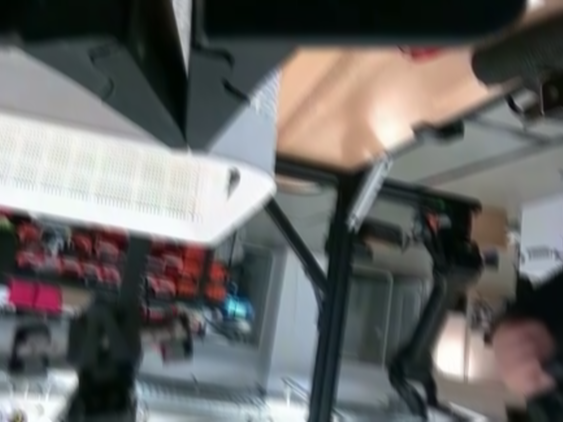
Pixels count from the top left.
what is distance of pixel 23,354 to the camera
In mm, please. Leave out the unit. 392
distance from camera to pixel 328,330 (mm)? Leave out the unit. 734
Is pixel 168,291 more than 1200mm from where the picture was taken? Yes
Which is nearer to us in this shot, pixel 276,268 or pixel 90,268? pixel 90,268
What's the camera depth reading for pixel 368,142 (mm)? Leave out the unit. 660
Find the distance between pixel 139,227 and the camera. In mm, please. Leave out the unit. 406
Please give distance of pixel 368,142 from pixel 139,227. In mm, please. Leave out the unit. 391
